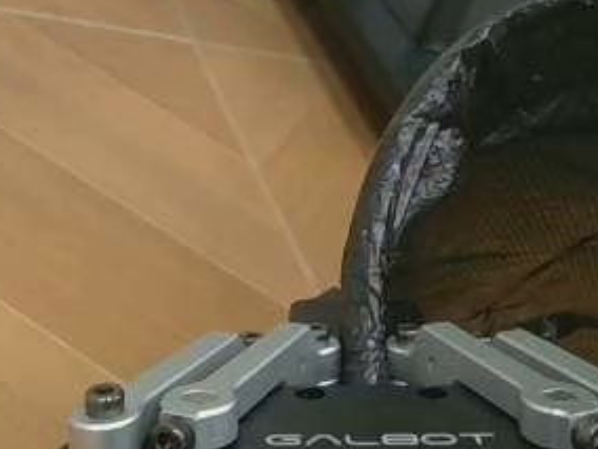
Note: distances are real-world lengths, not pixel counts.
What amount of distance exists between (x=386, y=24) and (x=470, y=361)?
30.28 inches

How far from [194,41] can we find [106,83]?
154 millimetres

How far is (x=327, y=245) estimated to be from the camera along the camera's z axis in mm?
705

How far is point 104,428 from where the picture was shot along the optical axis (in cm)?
14.2

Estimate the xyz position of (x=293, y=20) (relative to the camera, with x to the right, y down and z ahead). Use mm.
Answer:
(-7, -256, 1016)

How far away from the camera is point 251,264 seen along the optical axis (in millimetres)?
650

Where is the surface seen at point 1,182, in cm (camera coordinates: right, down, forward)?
(-21.6, -3.1, 60.3)

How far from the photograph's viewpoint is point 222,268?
24.92 inches

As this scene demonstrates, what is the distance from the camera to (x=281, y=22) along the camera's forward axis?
0.99m

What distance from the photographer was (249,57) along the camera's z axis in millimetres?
895

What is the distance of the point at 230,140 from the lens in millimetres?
765

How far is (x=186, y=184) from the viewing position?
68.9 cm

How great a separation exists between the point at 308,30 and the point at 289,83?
5.97 inches

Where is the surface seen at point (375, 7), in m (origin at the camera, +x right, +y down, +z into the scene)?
(0.087, -0.245, 0.914)

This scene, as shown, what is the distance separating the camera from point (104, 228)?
61.3 cm
